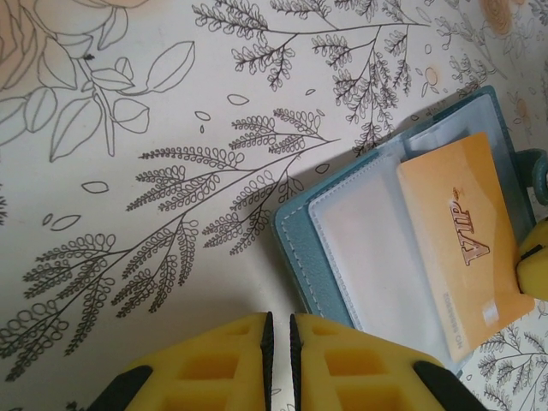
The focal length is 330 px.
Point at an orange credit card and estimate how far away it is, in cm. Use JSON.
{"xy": [458, 248], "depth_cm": 13.7}
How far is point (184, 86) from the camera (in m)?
0.094
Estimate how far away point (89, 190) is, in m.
0.078
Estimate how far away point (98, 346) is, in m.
0.076
